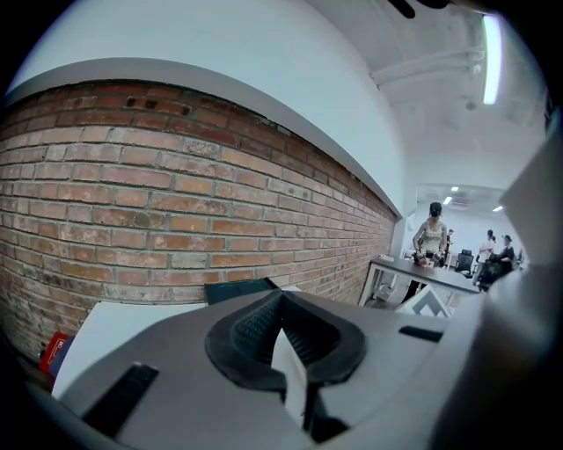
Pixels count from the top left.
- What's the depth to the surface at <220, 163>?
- Estimated at 381 millimetres.
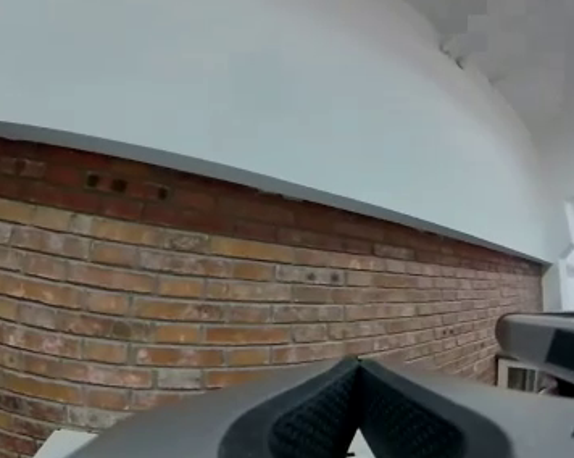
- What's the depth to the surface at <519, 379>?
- Estimated at 1091 millimetres.
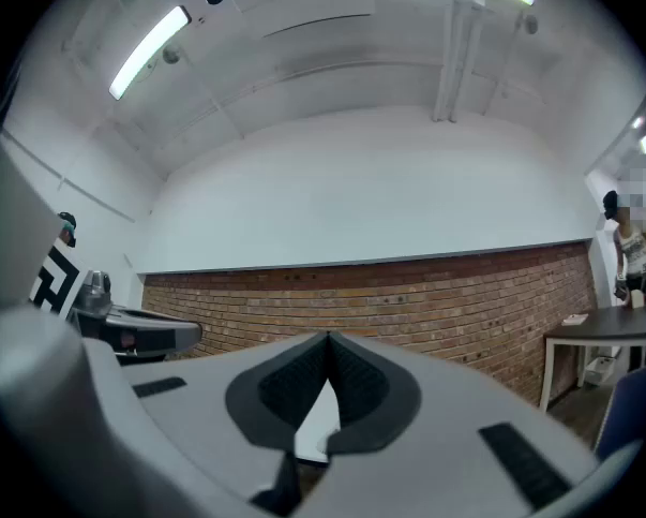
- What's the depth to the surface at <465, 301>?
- Estimated at 799 millimetres.
